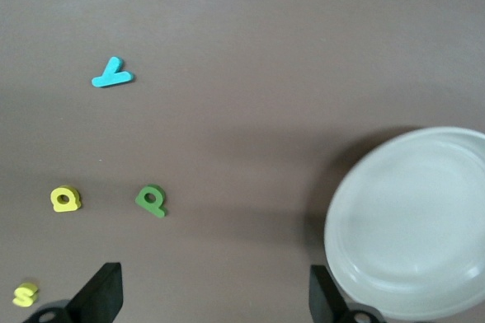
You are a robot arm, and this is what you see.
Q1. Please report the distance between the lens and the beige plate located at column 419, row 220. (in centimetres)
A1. approximately 32.0 centimeters

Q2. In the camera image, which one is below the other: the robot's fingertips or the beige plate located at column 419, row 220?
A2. the robot's fingertips

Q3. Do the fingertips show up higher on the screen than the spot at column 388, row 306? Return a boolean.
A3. true

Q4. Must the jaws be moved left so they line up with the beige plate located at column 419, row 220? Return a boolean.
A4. false

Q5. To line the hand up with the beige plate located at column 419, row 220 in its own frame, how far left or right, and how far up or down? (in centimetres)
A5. right: 19.4 centimeters and down: 2.3 centimeters

